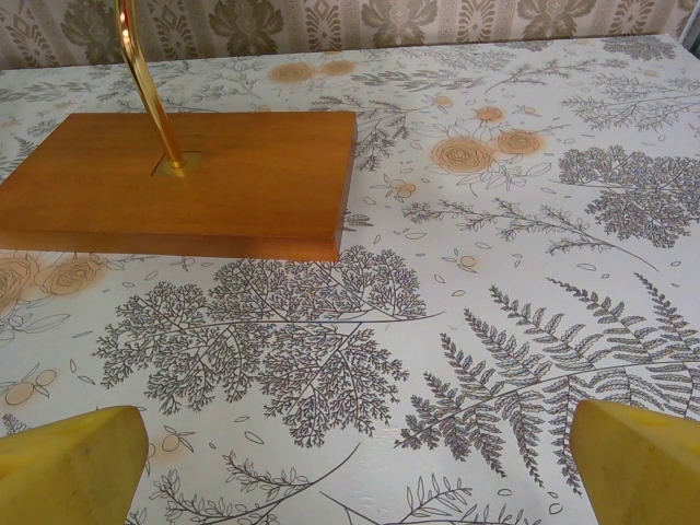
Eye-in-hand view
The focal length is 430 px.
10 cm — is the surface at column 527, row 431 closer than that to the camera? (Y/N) N
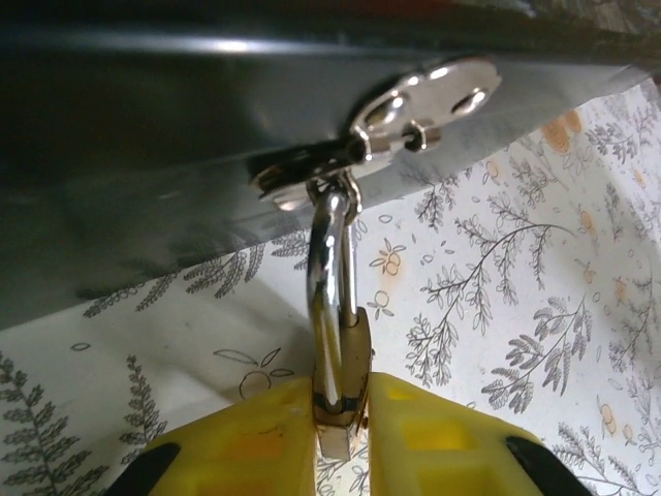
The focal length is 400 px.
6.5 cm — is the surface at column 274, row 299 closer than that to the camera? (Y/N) N
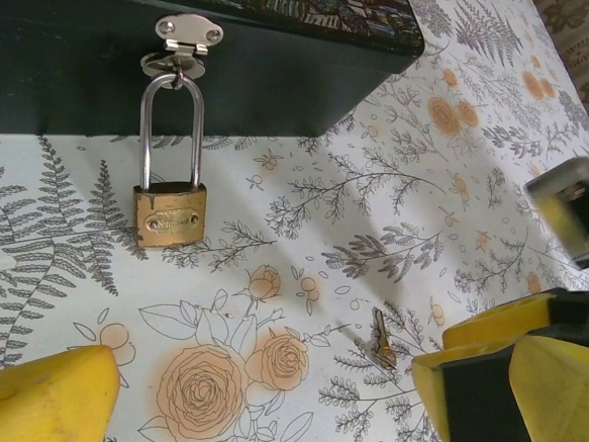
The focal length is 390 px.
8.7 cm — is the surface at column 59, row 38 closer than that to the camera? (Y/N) N
